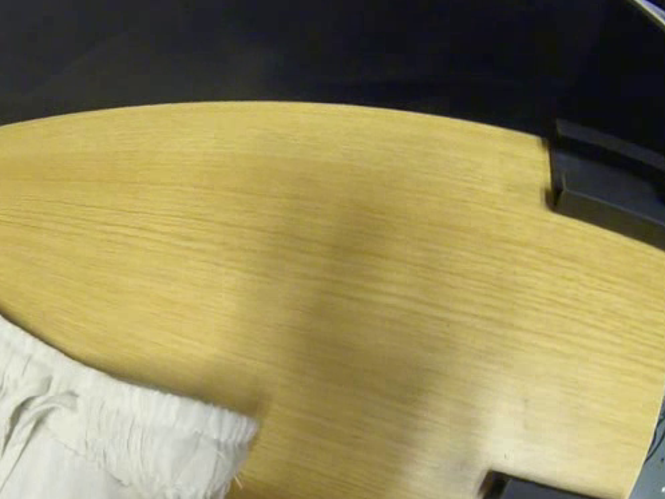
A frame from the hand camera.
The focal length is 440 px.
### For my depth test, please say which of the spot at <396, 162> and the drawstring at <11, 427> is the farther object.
The spot at <396, 162>.

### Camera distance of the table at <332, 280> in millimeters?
Around 195 mm.

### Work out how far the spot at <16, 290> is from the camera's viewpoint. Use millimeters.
Around 217 mm.

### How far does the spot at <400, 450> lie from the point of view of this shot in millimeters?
Around 152 mm.

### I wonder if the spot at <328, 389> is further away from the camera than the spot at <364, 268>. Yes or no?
No.

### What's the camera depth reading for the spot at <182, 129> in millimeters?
Around 269 mm.

